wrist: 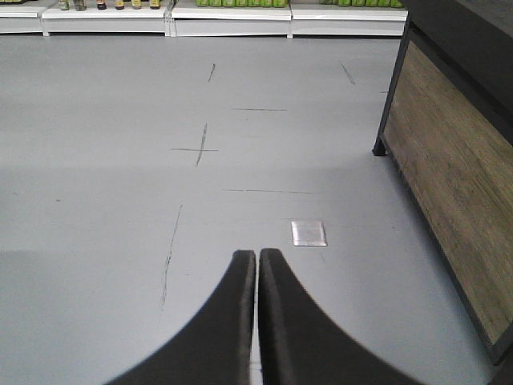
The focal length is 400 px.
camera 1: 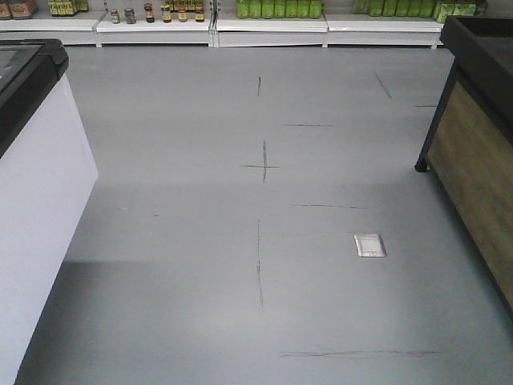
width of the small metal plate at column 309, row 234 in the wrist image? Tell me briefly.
Roughly 0.12 m.
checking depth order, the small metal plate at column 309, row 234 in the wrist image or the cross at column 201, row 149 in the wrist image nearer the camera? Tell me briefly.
The small metal plate is closer to the camera.
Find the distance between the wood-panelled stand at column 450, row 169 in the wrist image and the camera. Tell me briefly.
Somewhere near 1.16 m.
